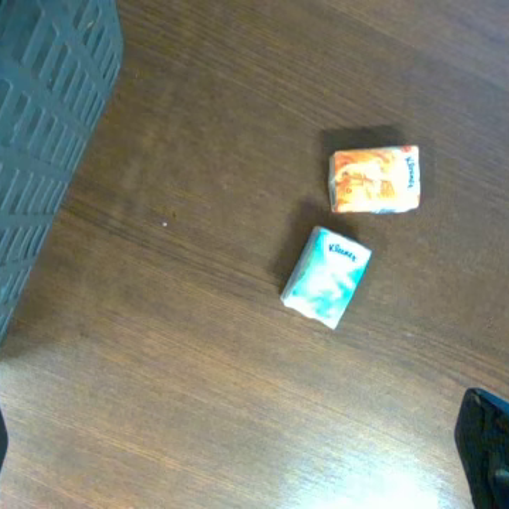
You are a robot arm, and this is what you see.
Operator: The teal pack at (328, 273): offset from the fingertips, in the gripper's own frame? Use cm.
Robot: right: 8.0 centimeters, then down: 11.4 centimeters, then forward: 27.5 centimeters
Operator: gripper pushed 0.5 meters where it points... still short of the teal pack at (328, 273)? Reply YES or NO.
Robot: NO
